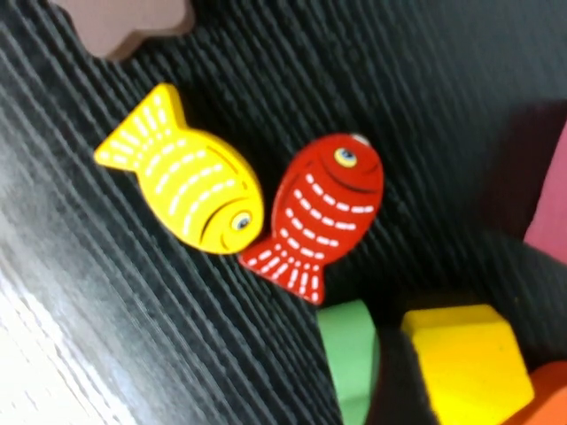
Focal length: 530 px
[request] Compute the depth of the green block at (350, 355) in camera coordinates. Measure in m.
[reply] 0.120 m
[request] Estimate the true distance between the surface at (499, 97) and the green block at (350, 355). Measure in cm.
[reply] 7.3 cm
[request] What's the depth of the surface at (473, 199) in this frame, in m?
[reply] 0.138 m
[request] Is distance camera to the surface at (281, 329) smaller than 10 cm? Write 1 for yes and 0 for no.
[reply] 0
